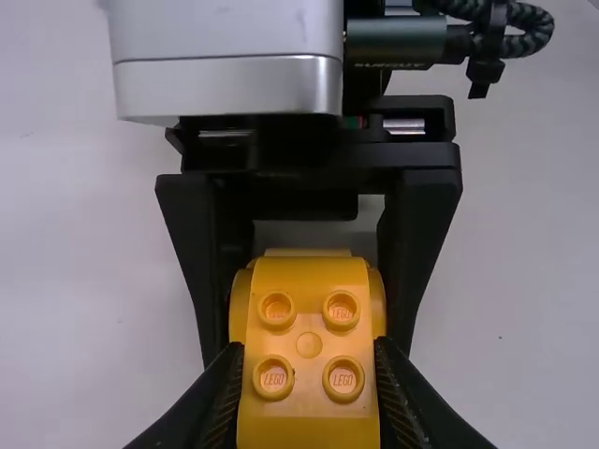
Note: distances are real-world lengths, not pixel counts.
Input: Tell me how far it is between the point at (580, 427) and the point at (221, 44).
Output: About 171 mm apart.
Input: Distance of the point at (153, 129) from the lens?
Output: Estimated at 234 mm.
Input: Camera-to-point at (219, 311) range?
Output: Close to 122 mm.
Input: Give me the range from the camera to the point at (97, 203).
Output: The point at (97, 203) sits about 196 mm away.
